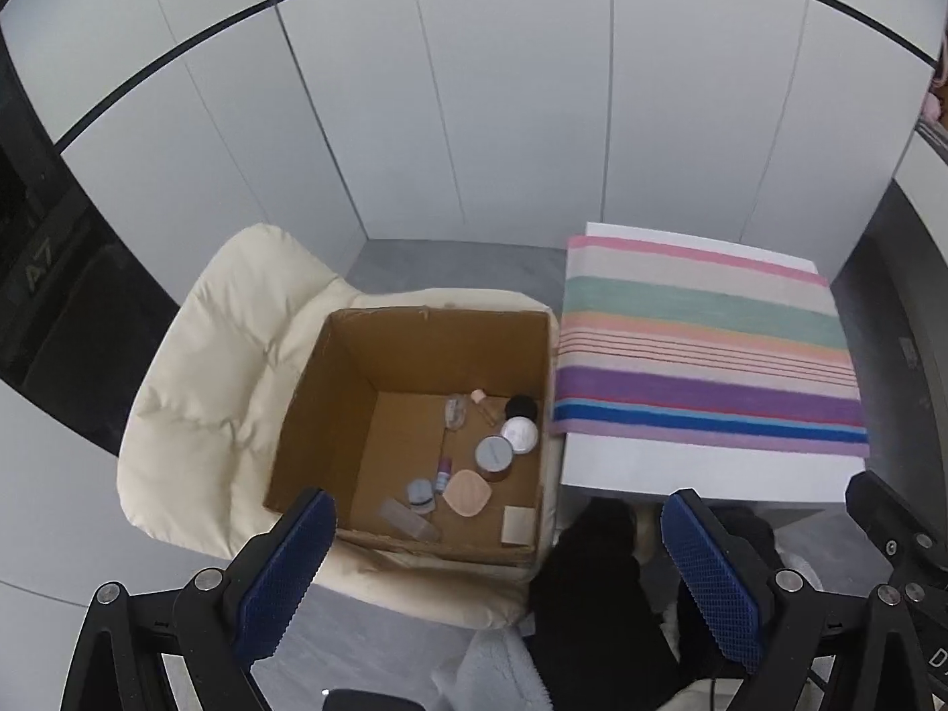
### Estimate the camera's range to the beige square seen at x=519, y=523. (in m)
About 0.510 m

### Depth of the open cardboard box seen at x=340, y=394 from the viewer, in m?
About 0.560 m

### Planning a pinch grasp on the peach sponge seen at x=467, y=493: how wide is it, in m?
About 0.061 m

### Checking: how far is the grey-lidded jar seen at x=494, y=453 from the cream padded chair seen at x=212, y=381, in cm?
About 41.4 cm

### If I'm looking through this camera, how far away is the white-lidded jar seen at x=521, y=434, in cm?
About 59.3 cm

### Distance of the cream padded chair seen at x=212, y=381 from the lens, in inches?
About 19.0 in

